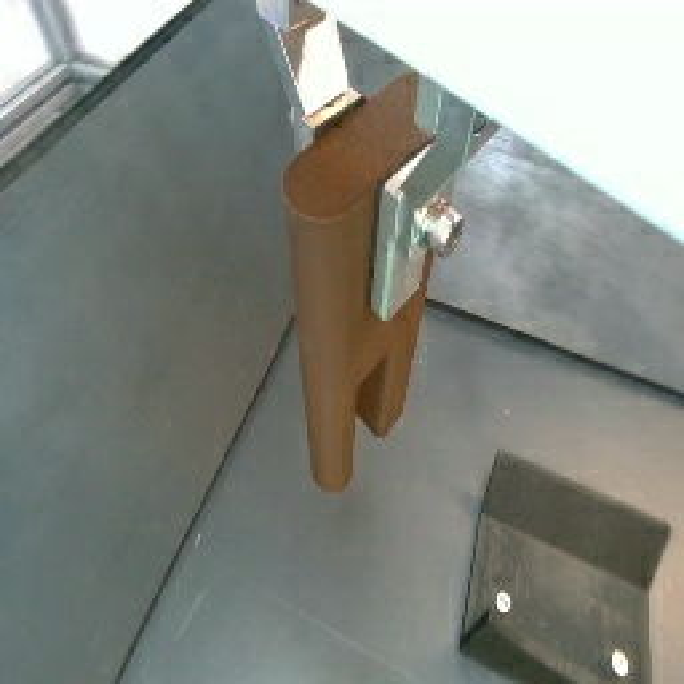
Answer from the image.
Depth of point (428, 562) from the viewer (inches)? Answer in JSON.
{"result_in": 12.4}
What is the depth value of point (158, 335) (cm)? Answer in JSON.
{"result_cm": 32.4}
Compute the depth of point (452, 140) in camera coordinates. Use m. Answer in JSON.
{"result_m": 0.104}
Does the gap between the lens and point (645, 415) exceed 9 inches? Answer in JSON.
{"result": true}
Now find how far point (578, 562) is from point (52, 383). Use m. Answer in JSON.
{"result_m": 0.380}
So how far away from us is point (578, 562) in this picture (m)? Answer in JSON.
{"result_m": 0.306}
